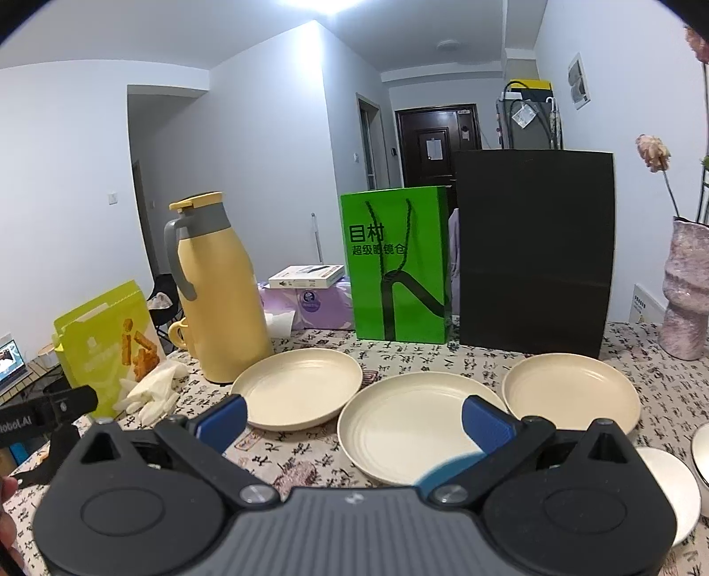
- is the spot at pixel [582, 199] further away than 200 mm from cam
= yes
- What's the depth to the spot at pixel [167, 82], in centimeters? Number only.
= 223.6
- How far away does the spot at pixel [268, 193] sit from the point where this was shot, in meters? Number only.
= 2.972
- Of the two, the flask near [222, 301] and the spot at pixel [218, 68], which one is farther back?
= spot at pixel [218, 68]
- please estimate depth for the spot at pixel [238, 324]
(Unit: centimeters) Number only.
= 51.9
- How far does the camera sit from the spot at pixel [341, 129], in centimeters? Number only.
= 277.3
